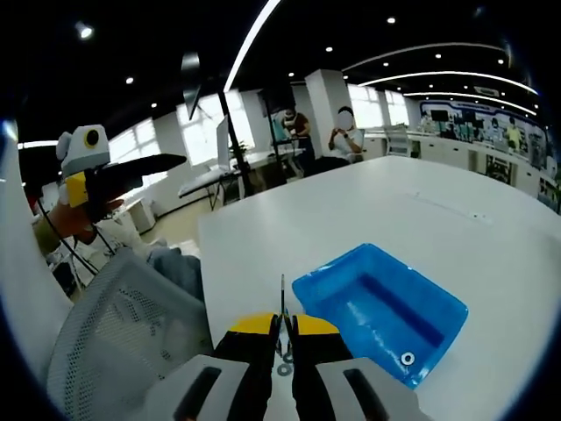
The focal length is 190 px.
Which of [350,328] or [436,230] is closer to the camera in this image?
[350,328]

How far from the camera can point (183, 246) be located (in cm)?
215.8

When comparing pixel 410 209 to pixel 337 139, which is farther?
pixel 337 139

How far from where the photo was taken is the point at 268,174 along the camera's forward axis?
9.129 ft

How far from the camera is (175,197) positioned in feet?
12.11

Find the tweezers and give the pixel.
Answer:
(282, 299)

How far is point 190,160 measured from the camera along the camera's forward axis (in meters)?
3.56

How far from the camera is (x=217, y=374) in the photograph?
4.6 cm

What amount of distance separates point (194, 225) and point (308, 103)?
154.35 inches

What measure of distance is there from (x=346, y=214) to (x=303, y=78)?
4.76 m

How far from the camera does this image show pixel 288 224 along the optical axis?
1.479ft

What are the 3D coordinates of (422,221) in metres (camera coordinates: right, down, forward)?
(0.305, -0.007, 0.324)

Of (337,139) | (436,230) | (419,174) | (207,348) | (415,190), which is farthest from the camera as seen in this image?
(337,139)

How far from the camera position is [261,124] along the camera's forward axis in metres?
3.89

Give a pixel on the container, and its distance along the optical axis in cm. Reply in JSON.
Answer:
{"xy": [381, 303], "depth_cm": 19.5}

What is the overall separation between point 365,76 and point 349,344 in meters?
5.63

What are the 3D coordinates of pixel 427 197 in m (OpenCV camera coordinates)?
(0.413, -0.077, 0.410)

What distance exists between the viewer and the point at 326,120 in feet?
11.24

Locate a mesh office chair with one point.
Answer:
(124,325)

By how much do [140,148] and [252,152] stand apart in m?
2.70
